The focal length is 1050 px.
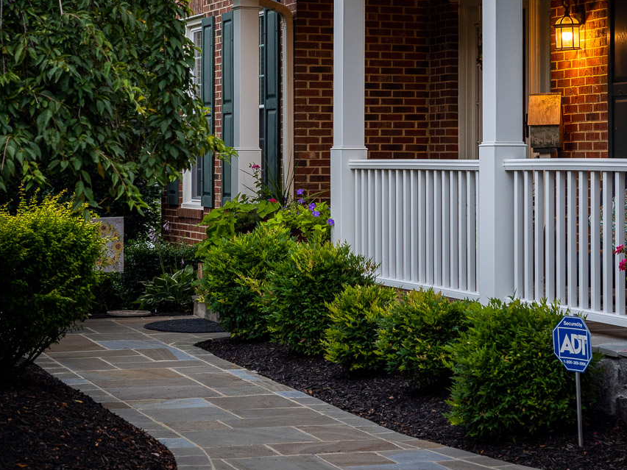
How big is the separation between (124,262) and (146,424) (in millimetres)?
6430

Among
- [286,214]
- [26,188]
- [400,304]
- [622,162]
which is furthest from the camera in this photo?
[286,214]

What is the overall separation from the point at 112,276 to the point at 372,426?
256 inches

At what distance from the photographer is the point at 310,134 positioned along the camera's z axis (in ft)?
37.8

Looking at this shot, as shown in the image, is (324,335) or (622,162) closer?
(622,162)

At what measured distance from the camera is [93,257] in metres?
7.23

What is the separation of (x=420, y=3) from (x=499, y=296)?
5370 mm

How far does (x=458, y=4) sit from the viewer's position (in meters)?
10.9

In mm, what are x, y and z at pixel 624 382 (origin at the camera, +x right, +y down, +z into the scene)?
(1723, 819, 5864)

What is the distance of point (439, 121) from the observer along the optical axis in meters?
11.3

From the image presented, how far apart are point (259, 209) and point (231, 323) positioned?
3.92 ft

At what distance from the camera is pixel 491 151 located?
6.89 metres

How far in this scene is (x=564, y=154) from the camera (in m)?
9.49

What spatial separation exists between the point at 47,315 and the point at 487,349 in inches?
114

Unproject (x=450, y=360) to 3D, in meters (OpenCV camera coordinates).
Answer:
(0.84, 0.77, 6.49)

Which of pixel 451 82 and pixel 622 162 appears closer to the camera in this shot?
pixel 622 162

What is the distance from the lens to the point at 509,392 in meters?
5.80

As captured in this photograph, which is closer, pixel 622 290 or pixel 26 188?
pixel 26 188

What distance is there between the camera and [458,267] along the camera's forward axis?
7.66m

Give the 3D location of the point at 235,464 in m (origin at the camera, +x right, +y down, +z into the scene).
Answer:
(-0.41, 1.20, 5.51)

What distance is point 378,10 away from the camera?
11229 mm

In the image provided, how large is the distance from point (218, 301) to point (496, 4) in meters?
3.89

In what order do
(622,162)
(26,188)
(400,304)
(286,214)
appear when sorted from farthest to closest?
(286,214) → (400,304) → (622,162) → (26,188)
